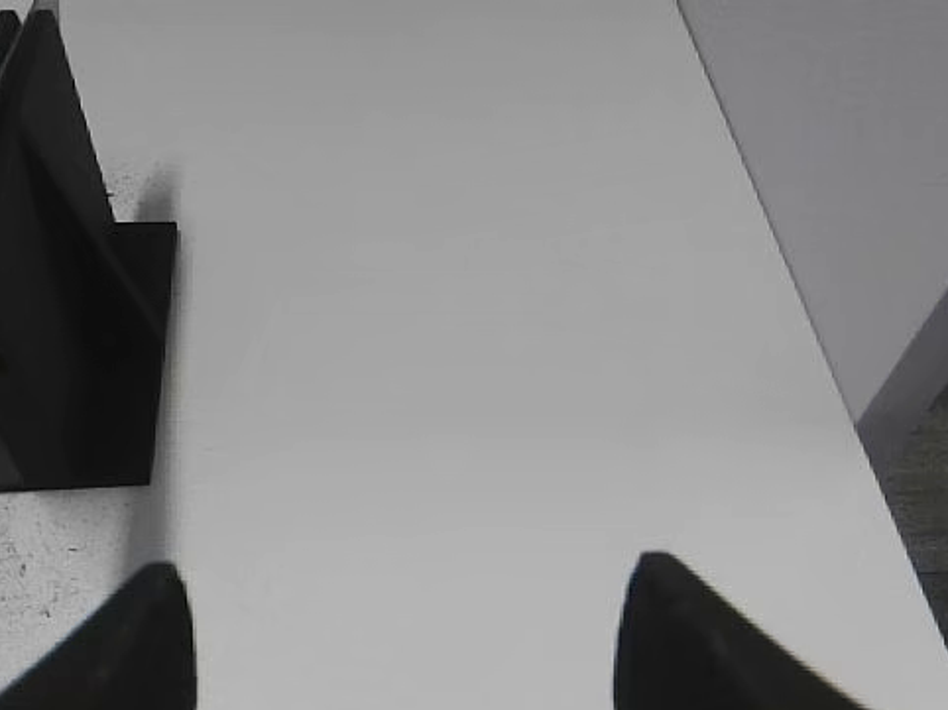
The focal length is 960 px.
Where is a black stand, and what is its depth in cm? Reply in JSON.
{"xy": [56, 315], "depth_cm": 37.5}
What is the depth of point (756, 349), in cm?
44.6
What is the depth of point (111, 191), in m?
0.501
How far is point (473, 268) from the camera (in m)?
0.473
